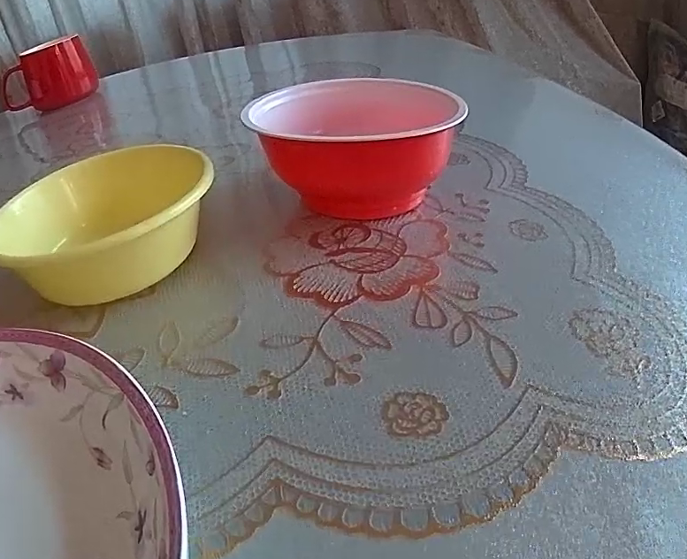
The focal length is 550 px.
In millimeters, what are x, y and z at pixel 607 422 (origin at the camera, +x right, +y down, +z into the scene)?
(95, 41, 170)

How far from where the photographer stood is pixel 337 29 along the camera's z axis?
64.53 inches

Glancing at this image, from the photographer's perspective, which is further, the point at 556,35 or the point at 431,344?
the point at 556,35

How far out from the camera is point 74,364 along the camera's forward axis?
163 millimetres

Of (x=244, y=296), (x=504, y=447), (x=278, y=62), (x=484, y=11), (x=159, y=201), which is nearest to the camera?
(x=504, y=447)

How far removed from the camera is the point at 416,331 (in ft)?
0.68

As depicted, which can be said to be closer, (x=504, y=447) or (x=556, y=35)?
(x=504, y=447)

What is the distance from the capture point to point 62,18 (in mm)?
1451

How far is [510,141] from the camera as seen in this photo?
14.95 inches

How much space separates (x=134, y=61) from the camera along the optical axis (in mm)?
1596

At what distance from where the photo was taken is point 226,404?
178mm

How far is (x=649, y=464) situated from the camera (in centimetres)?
15.5

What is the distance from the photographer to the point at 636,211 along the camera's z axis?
30.0 cm

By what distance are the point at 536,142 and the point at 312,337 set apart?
0.27 m

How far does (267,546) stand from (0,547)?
3.26 inches

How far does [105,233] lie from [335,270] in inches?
5.18

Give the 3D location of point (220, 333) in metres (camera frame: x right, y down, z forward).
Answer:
(-0.048, 0.021, 0.210)

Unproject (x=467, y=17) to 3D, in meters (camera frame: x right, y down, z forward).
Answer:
(0.417, -0.819, 1.514)

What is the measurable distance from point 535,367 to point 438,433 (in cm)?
5.1

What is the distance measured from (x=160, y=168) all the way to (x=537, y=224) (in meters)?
0.20

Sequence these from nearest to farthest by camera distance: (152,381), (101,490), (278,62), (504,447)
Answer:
(101,490)
(504,447)
(152,381)
(278,62)

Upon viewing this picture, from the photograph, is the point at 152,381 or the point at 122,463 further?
the point at 152,381

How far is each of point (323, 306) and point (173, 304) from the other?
0.213 feet
